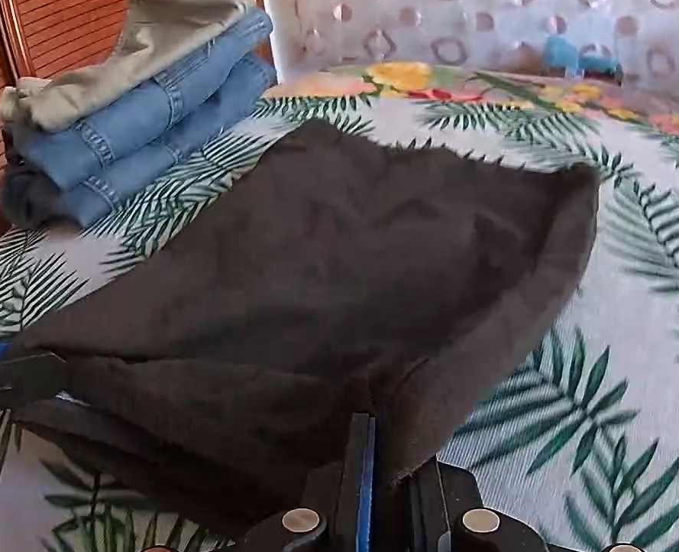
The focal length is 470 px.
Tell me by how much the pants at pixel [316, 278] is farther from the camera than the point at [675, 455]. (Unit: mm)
96
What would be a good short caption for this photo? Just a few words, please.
Robot gripper handling dark fabric
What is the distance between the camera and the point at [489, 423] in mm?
164
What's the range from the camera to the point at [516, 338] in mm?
163
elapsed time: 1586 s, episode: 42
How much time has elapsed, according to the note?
The elapsed time is 1586 s.
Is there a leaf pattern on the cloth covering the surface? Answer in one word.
Yes
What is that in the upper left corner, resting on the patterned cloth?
It is a stack of folded clothes, including blue denim.
